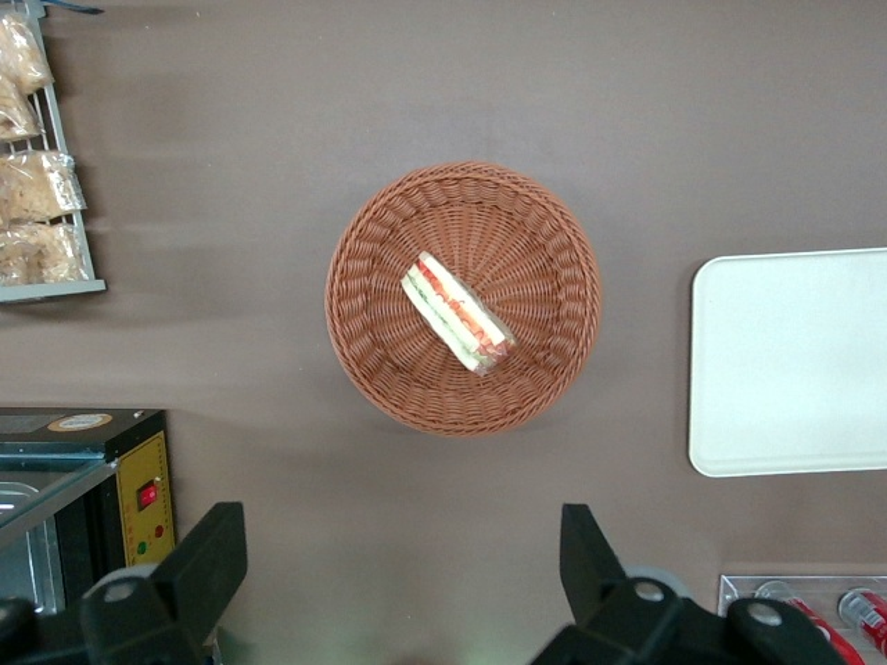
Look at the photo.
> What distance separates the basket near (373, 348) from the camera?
62.0 centimetres.
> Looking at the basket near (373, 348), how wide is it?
29.3 centimetres.
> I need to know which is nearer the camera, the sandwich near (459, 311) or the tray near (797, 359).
The sandwich.
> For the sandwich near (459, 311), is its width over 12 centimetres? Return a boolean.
False
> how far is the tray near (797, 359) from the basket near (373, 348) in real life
49.8 centimetres.
